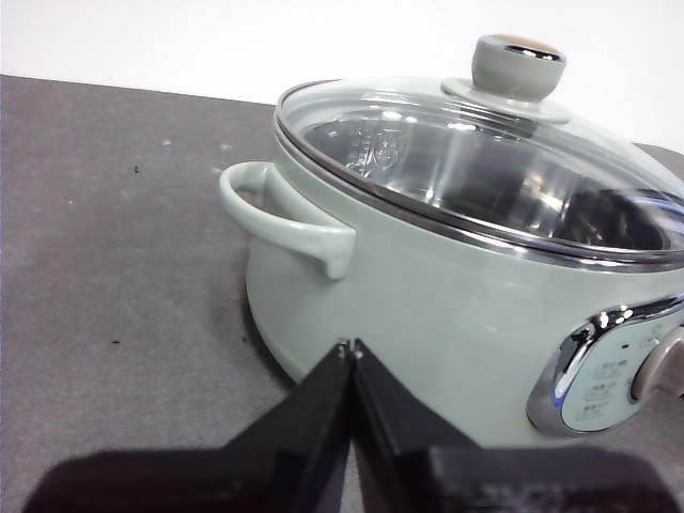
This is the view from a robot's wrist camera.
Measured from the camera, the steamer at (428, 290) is 20.1 centimeters away.
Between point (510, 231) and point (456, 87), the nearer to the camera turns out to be point (510, 231).
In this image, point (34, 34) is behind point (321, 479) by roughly 52.9 centimeters.
